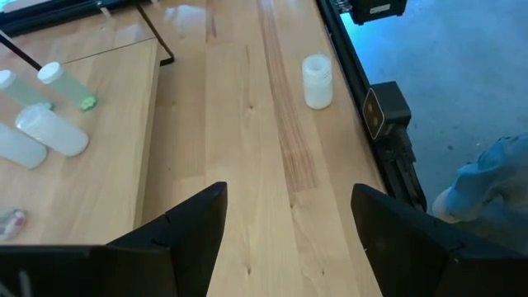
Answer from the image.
Q1. To drag the white-capped bottle at (55,77) away from the centre of the photo, which way should it be pulled, left or right?
A1. Left

Q2. To switch this shot from landscape to portrait, suppose you rotate it a quarter turn to the right, clockwise. Would the white bottle at (318,87) then sit below or above the white-capped bottle at (55,77)?
A2. Below

